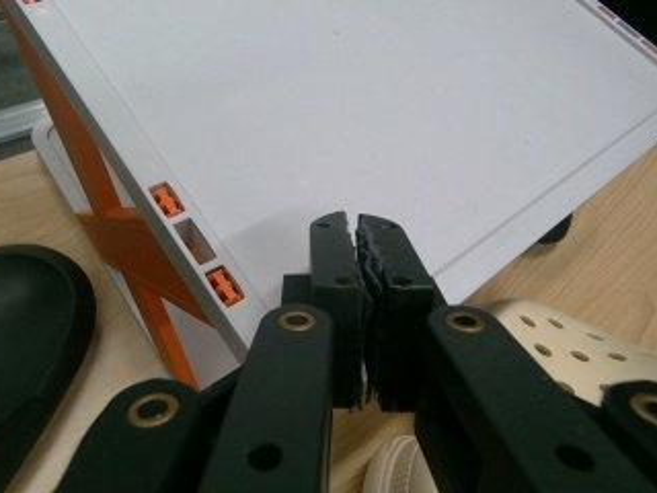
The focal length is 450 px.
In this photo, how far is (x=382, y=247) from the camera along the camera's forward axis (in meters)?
0.089

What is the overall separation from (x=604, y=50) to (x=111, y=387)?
29.6 centimetres

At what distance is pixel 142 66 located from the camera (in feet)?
0.413

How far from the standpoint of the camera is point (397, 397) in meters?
0.085

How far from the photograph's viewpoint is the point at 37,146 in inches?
11.15

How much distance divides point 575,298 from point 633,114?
211 millimetres

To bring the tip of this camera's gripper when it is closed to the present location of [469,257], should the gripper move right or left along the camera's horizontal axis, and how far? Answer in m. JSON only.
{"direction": "right", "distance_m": 0.034}

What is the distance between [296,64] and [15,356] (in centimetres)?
19.0

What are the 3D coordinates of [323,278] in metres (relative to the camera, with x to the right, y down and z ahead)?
(-0.001, 0.006, 0.079)

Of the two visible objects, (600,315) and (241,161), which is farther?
(600,315)

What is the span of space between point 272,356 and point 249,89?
0.096 metres

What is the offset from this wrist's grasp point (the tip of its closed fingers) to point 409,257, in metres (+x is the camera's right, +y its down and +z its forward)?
(0.011, 0.000, -0.026)

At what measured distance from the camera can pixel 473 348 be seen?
0.066 metres

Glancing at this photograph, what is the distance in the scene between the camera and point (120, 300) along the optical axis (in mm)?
260

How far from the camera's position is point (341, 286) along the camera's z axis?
7.7cm

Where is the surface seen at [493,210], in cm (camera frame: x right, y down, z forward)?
(5.0, -1.1, 13.8)

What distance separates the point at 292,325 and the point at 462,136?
0.348 feet

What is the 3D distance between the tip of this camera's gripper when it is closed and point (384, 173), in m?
0.034

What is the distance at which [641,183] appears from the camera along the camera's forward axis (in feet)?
1.511

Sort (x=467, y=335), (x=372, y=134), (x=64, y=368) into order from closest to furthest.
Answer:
(x=467, y=335) → (x=372, y=134) → (x=64, y=368)

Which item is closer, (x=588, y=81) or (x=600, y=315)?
(x=588, y=81)

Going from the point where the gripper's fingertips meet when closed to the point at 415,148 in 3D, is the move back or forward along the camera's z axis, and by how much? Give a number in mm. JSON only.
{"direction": "forward", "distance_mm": 30}

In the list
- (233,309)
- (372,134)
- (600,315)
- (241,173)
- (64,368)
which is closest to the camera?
(233,309)

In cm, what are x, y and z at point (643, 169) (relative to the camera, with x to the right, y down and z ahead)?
(32.6, -8.0, 47.4)

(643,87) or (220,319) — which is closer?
(220,319)

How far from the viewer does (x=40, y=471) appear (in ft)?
0.686

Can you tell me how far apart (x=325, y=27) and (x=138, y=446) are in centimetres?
15.0
